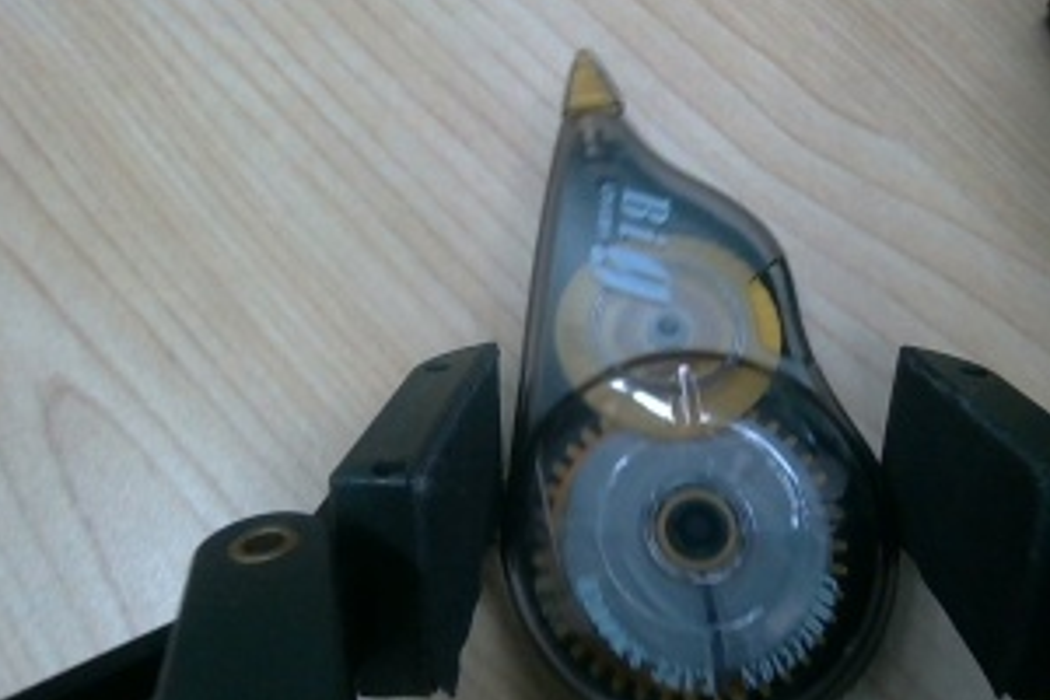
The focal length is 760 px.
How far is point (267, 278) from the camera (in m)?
0.119
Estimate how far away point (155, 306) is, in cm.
11.7
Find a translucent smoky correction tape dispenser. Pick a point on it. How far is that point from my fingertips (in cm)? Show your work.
Where the fingertips would meet: at (678, 414), depth ≈ 11.2 cm
Translucent smoky correction tape dispenser: at (698, 551), depth ≈ 7.9 cm
Ahead = object depth − fingertip depth = 7.9 − 11.2 = -3.3 cm
Right of the fingertips ≈ -0.1 cm
Down from the fingertips ≈ 1.2 cm
Straight-line distance = √(ahead² + right² + down²) = √((-3.3)² + (-0.1)² + 1.2²) = 3.5 cm
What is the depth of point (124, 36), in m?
0.137
